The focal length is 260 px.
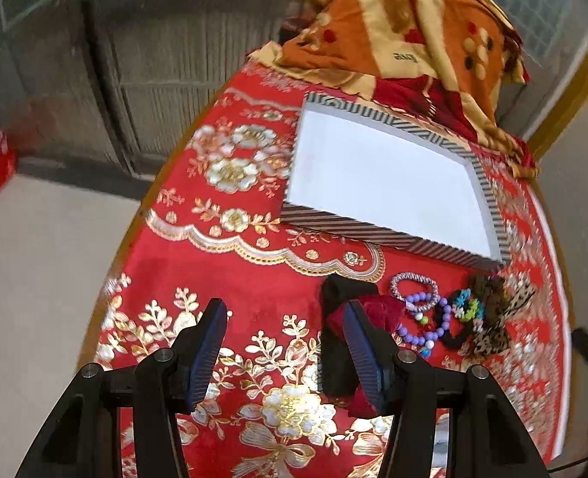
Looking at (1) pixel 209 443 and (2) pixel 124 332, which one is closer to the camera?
(1) pixel 209 443

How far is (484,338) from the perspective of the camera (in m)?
0.243

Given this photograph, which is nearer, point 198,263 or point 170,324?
point 170,324

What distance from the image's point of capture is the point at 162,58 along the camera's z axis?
67.4 centimetres

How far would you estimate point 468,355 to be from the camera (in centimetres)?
24.1

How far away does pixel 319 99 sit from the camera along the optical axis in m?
0.367

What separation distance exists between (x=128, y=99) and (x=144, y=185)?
505 mm

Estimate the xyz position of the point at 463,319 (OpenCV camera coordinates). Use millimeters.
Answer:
(202, 93, 253)

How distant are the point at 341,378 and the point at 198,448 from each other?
0.141 m

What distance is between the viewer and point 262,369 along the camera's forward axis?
0.207 m

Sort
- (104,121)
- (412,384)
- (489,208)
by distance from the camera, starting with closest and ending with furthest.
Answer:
(412,384) < (489,208) < (104,121)

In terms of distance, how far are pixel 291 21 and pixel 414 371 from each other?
32.23 inches

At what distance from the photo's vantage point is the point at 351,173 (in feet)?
1.097

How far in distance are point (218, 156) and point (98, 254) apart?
3.689 feet

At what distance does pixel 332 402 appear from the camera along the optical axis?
201 millimetres

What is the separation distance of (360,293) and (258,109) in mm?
317

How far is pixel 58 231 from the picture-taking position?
3.305 feet

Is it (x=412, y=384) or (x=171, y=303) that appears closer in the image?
(x=412, y=384)

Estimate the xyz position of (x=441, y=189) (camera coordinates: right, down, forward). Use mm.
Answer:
(232, -77, 361)

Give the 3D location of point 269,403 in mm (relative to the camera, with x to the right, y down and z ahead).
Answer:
(-20, 141, 194)

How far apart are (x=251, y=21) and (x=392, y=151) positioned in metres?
0.598

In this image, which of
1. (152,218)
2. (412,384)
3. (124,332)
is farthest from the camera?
(152,218)

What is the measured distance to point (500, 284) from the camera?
0.256 meters
